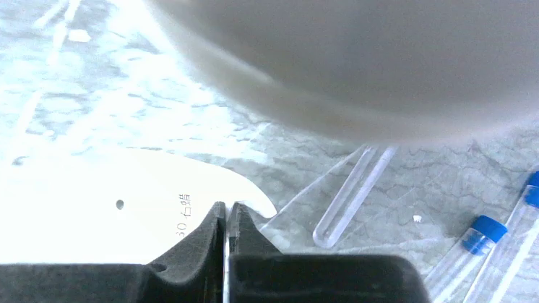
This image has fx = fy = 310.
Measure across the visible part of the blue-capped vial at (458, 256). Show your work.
Real span: about 1.7 cm
Opposite edges: (450, 249), (472, 269)
Apparent span = sqrt((472 - 450)^2 + (269 - 249)^2) = 30 px
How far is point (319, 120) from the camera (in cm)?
16.3
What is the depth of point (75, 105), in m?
0.17
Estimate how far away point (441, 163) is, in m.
0.16
